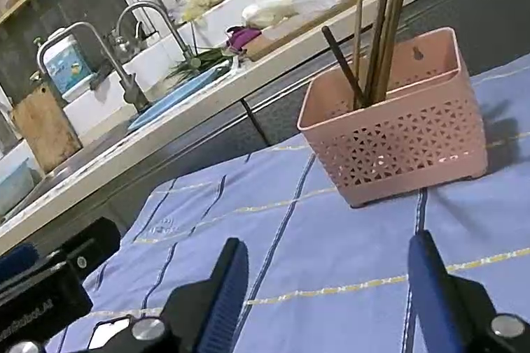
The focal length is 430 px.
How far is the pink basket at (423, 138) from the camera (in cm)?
40.5
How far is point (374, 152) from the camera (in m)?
0.40
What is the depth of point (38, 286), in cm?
12.1
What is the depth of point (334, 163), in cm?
42.0
